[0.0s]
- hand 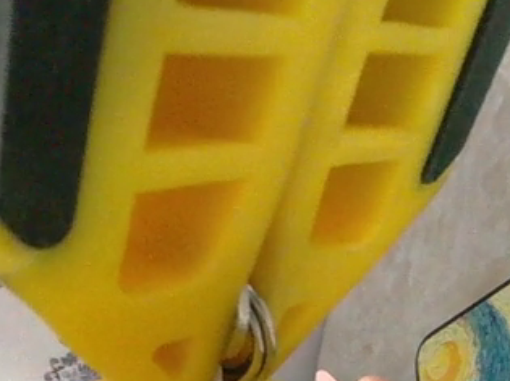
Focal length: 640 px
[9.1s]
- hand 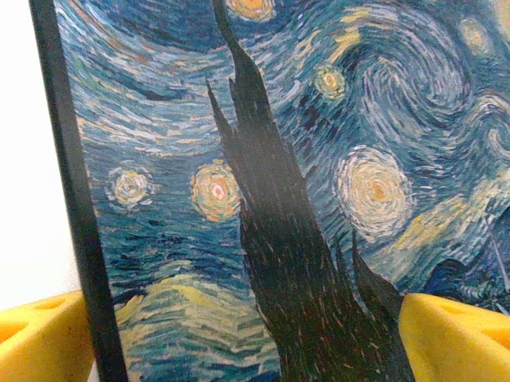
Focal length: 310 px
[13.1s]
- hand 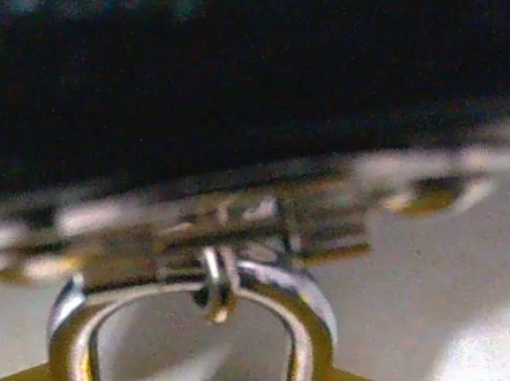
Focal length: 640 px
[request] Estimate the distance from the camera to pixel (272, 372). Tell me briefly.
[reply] About 0.103 m.
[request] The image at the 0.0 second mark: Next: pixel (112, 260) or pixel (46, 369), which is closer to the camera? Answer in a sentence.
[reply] It's pixel (112, 260).
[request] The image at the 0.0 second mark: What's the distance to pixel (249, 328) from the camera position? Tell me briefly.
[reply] Maybe 0.064 m.
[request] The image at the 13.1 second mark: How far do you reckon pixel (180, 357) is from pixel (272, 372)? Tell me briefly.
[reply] Around 0.015 m, point to point.
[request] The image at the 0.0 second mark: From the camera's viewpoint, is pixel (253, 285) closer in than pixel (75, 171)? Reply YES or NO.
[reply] NO
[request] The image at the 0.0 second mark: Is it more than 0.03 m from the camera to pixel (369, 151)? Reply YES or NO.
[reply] YES
